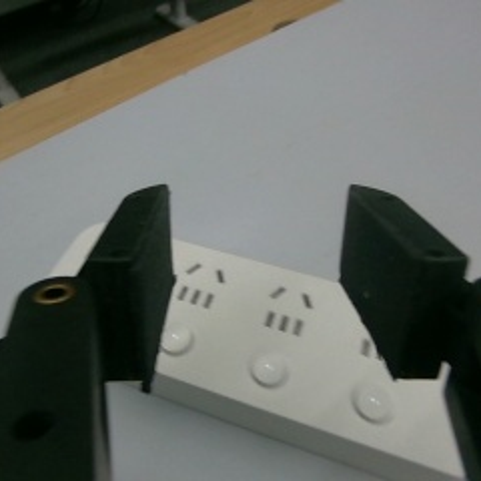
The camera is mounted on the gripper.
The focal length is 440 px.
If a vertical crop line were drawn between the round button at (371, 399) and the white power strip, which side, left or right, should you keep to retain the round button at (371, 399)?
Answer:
Right
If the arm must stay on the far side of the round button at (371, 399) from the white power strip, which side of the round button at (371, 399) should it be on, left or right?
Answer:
Right
